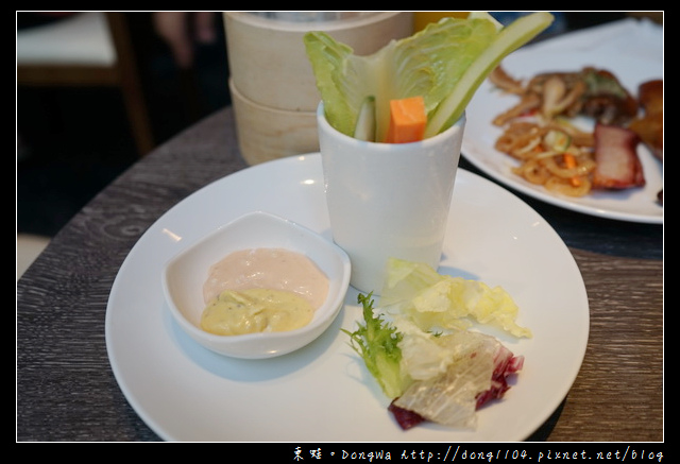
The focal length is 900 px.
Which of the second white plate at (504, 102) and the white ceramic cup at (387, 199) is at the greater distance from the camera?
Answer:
second white plate
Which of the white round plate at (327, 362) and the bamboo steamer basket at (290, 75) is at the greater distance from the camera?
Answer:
bamboo steamer basket
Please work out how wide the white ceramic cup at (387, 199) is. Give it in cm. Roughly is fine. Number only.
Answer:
8
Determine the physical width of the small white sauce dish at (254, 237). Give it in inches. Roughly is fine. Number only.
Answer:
4
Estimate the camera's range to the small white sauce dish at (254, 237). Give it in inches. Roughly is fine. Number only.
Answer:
20
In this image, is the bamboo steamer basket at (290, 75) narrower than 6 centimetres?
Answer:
nope
